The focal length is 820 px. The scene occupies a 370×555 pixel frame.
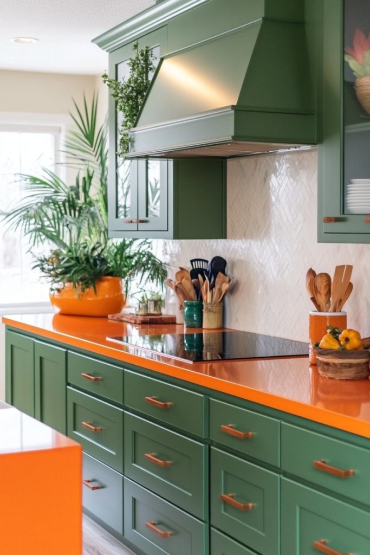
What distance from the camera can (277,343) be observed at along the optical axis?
3375 mm

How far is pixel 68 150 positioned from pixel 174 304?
6.80ft

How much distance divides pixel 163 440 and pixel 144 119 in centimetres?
147

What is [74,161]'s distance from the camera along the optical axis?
6.11 metres

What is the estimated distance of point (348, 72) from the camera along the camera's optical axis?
2.70 m

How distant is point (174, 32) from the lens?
3654mm

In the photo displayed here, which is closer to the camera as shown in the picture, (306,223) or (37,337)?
(306,223)

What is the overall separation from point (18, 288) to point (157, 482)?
322 centimetres

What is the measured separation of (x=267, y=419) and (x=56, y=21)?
9.49 feet

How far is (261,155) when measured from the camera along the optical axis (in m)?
3.66

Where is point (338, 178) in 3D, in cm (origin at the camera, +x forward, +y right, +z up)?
(272, 51, 33)

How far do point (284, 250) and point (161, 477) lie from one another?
3.67ft

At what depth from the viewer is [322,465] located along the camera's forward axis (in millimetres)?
2160

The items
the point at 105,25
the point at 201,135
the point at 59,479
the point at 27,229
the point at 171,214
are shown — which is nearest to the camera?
the point at 59,479

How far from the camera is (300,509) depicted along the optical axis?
7.45 ft

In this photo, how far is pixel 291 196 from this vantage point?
3492 mm

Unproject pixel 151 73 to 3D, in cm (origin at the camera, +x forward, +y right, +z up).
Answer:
(388, -16, 96)

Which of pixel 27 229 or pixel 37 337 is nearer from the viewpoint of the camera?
pixel 37 337

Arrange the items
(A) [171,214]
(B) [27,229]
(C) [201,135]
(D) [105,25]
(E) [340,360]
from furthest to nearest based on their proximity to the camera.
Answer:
1. (B) [27,229]
2. (D) [105,25]
3. (A) [171,214]
4. (C) [201,135]
5. (E) [340,360]

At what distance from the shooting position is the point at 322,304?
294 centimetres

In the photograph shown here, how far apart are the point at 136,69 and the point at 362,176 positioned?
5.46 ft

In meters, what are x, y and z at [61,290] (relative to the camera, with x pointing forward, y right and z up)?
(4.66, -0.71, -0.08)
